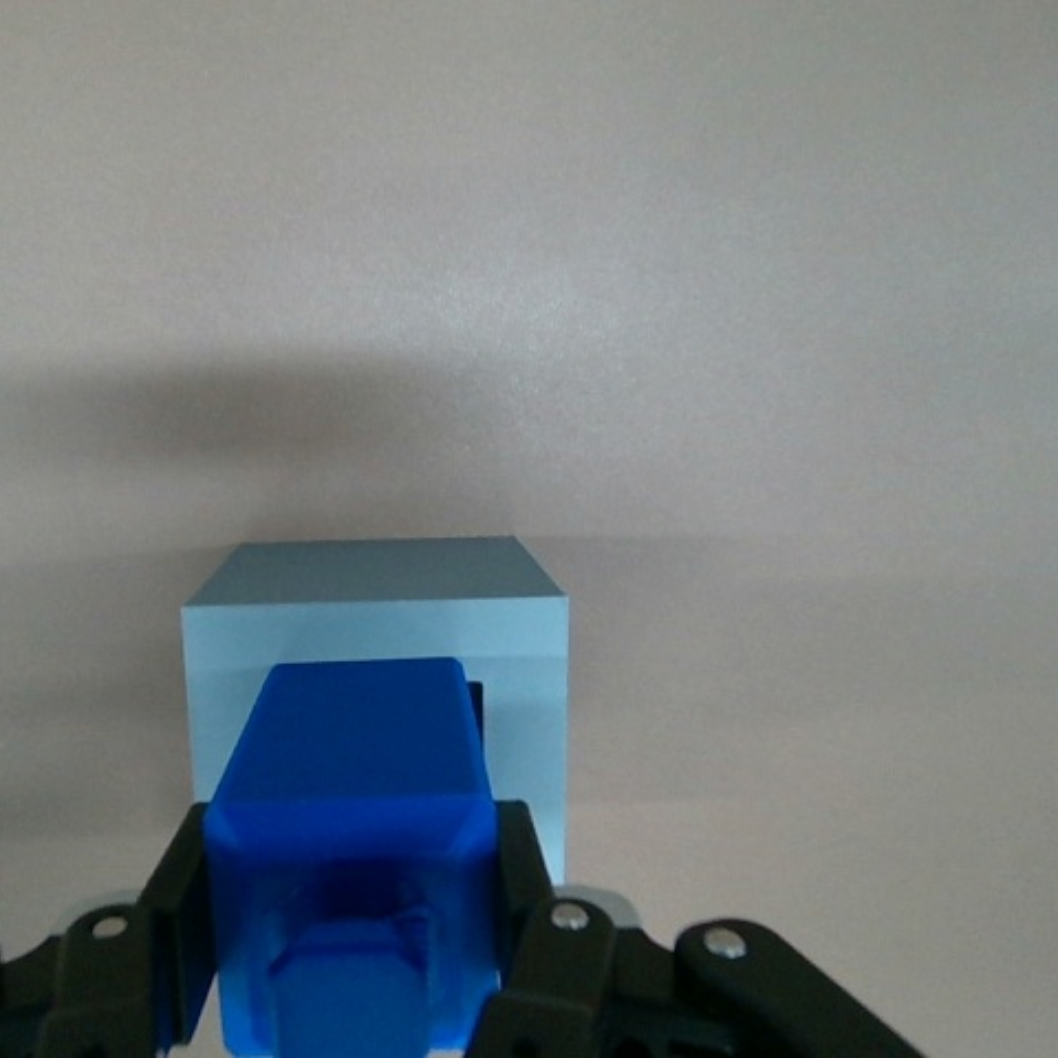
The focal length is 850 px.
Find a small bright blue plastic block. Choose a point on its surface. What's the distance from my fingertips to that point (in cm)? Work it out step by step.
Where the fingertips would meet: at (366, 822), depth ≈ 15.5 cm
Small bright blue plastic block: at (353, 816), depth ≈ 13.1 cm
Forward = object depth - fingertip depth = 13.1 - 15.5 = -2.4 cm
Right of the fingertips ≈ 0.0 cm
Down from the fingertips ≈ -0.9 cm
Distance = √(forward² + right² + down²) = √((-2.4)² + 0.0² + (-0.9)²) = 2.6 cm
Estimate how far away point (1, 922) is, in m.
0.29
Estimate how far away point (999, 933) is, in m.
0.31
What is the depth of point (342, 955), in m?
0.12
